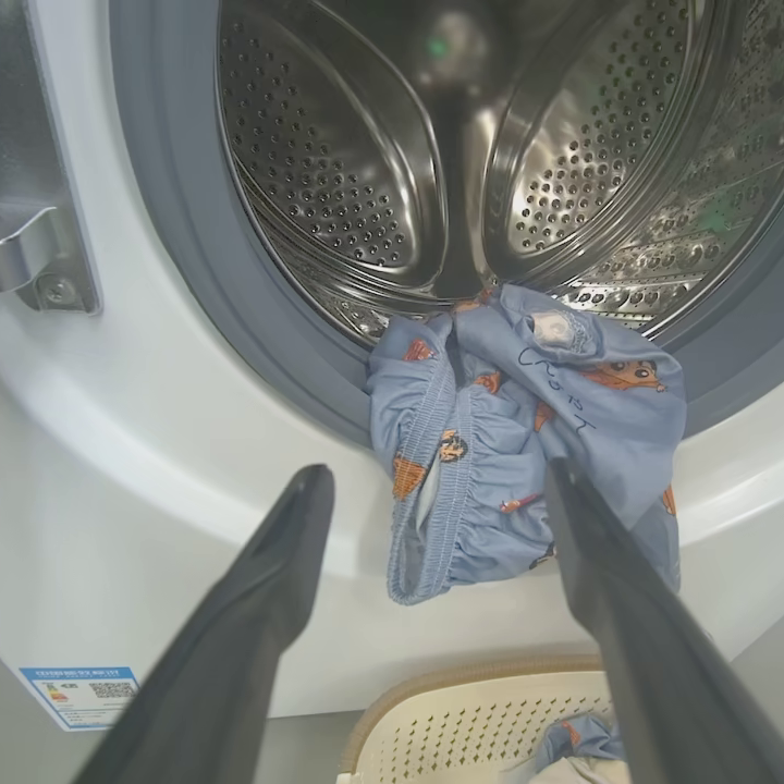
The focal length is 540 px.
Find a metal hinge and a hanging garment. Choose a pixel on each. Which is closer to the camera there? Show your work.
Metal hinge: pixel (9, 262), depth ~ 16.1 cm
Hanging garment: pixel (521, 436), depth ~ 25.2 cm
Compare the depths: 16.1 < 25.2
Answer: metal hinge
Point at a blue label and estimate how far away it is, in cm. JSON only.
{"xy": [77, 691], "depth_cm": 32.5}
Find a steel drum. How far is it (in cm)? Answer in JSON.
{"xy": [411, 143], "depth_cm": 52.9}
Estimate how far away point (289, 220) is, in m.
0.571
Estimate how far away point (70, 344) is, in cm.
20.3
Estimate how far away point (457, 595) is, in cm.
33.1
